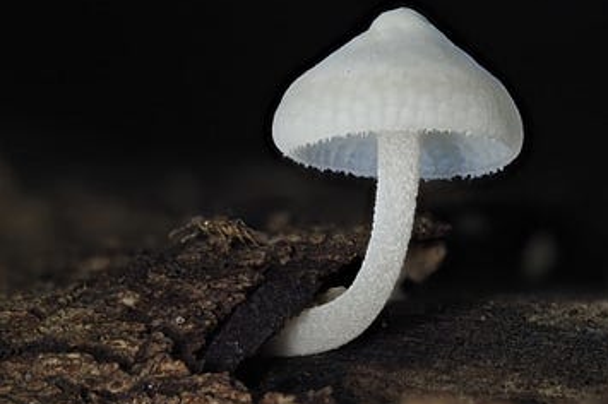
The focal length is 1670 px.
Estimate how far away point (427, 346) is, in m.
0.074
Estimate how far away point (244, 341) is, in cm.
7.2
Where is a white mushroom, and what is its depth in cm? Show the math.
Location: (391, 142)
Edge pixels: (315, 351), (432, 26)
Span in pixels = sqrt((432 - 315)^2 + (351 - 26)^2) = 345 px
True span ≈ 1.5 cm
Depth = focal length * true span / span in pixels = 1670 * 1.5 / 345 = 7.3 cm
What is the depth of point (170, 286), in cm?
7.6
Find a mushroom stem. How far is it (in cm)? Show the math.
Location: (375, 259)
Edge pixels: (319, 351), (418, 136)
Span in pixels = sqrt((418 - 319)^2 + (351 - 136)^2) = 237 px
True span ≈ 1.1 cm
Depth = focal length * true span / span in pixels = 1670 * 1.1 / 237 = 7.8 cm
